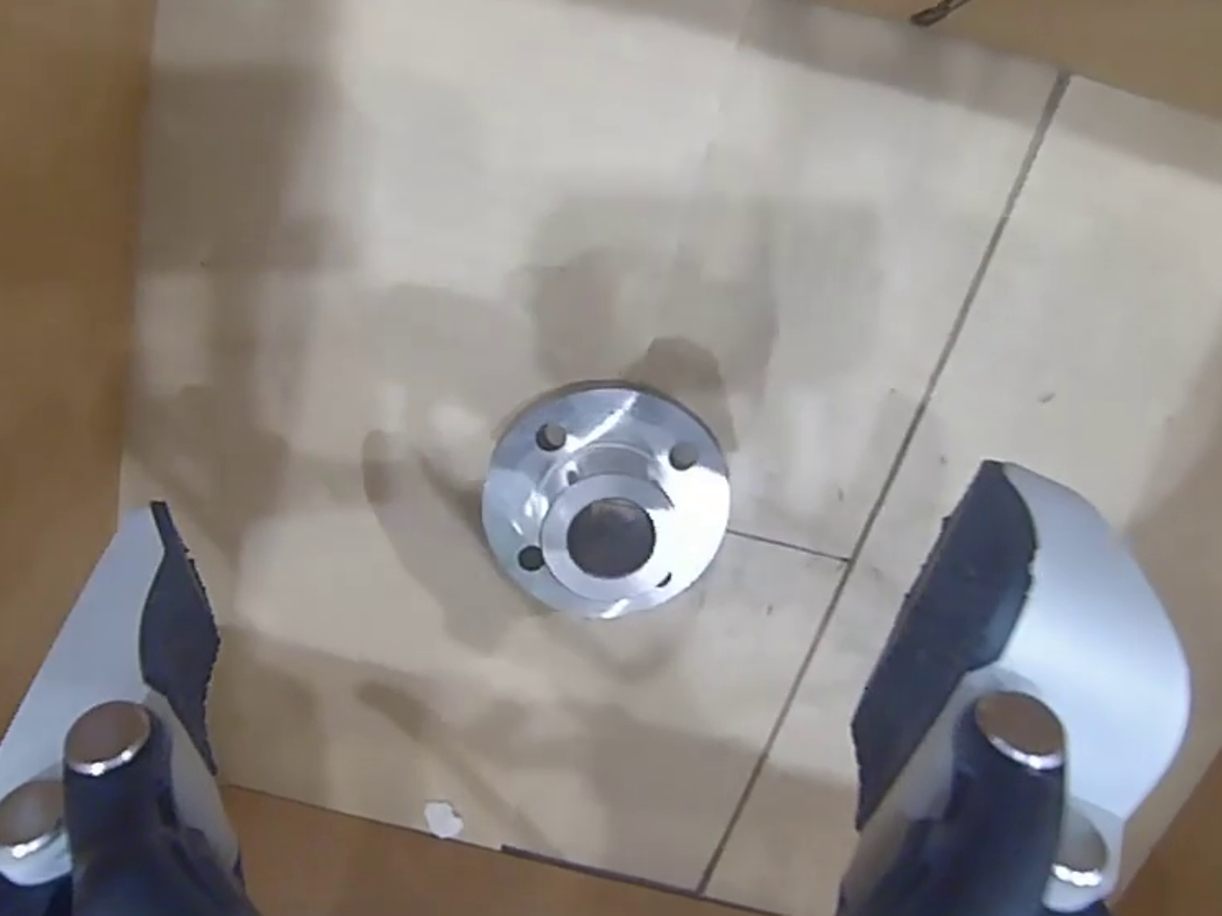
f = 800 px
For the metal flange seen at (607,528), the width is 5.6 cm.
